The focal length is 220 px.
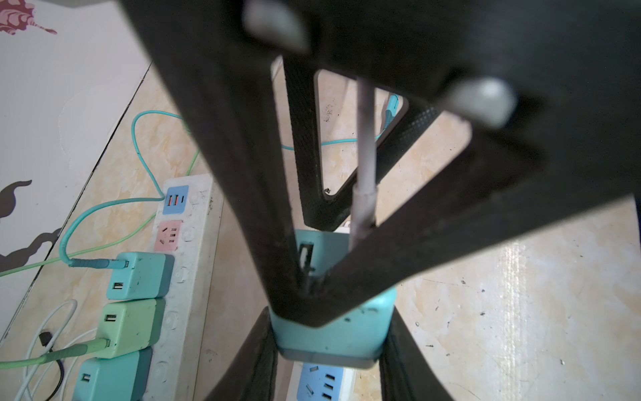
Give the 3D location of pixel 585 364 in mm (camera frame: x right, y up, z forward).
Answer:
(194, -121, 167)

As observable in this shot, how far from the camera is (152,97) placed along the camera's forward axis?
42.0cm

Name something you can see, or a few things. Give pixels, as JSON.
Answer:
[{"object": "plug", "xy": [333, 322]}]

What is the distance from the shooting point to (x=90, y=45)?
1.354 ft

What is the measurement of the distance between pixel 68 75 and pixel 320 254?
0.589 m

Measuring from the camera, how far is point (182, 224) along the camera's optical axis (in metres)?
0.270

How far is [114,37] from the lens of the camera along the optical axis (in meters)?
0.442

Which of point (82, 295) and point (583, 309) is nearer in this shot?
point (583, 309)

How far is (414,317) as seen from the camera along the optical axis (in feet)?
0.667

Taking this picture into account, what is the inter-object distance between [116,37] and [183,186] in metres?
0.396

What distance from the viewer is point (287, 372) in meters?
0.217

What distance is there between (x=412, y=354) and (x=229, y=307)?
0.793ft

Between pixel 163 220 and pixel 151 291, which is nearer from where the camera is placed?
pixel 151 291

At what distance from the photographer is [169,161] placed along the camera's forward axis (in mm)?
353

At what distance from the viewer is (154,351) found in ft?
0.746

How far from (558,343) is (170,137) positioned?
518 mm

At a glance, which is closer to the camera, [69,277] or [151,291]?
[151,291]

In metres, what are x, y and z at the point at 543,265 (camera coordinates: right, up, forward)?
(0.188, -0.060, 0.191)
